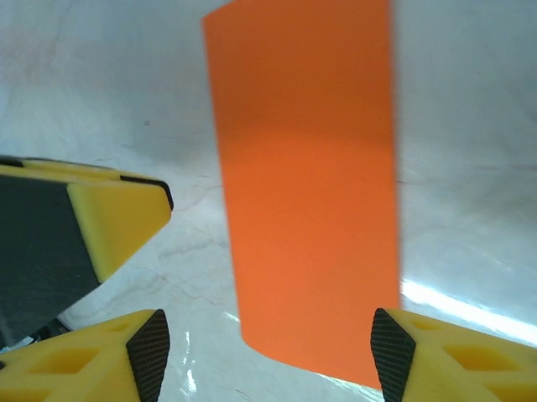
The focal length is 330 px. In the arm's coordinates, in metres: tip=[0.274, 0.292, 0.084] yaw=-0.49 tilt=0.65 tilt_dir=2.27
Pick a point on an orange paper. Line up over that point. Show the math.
Orange paper: at (300, 69)
Spot straight below the gripper: (361, 246)
Gap right in the image: about -0.031 m
Gap up in the image: about 0.080 m
Image right, in the arm's axes = (cos(yaw), sin(yaw)) = (cos(-0.49), sin(-0.49)) = (0.882, -0.471)
Image up, in the arm's axes = (-sin(yaw), cos(yaw)) = (0.471, 0.882)
Move = gap right * image right + gap up * image up = -0.031 * (0.882, -0.471) + 0.080 * (0.471, 0.882) = (0.010, 0.085) m
New position = tip + move = (0.274, 0.292) + (0.010, 0.085) = (0.284, 0.377) m
Length of the move = sqrt(0.010^2 + 0.085^2) = 0.086 m
Lined up before moving (within 0.02 m)? 0.086 >= 0.02, so no
